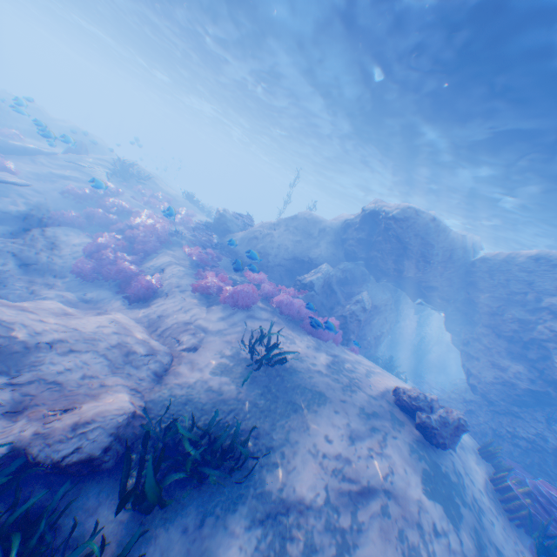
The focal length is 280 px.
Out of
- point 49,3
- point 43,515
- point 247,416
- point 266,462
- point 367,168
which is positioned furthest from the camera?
point 49,3

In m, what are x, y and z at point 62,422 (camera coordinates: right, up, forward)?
(-3.37, -2.25, 4.34)

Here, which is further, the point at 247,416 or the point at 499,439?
the point at 499,439

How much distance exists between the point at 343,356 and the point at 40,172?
62.8 ft

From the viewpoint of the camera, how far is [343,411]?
22.2 ft

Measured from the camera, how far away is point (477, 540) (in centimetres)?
581

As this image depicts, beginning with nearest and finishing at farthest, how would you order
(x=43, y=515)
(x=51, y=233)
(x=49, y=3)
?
1. (x=43, y=515)
2. (x=51, y=233)
3. (x=49, y=3)

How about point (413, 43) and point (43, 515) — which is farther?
point (413, 43)

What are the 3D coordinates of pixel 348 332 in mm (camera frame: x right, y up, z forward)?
(3046, -2365, 12109)

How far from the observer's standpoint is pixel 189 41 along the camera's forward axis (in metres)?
20.0

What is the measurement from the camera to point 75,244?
12.7m

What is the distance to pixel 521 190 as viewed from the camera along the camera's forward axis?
1490cm

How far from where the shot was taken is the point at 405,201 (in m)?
28.2

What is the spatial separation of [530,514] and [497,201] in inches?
654

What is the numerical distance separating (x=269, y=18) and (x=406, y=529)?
731 inches

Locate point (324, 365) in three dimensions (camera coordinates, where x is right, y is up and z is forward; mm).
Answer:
(1382, -2619, 8422)

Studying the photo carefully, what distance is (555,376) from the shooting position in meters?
10.2

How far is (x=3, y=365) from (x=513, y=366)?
52.4 feet

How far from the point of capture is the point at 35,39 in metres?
67.8

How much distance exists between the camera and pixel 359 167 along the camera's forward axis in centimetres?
2605

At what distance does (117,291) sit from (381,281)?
12531 millimetres

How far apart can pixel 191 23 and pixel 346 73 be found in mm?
11184

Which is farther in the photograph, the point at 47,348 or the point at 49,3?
the point at 49,3
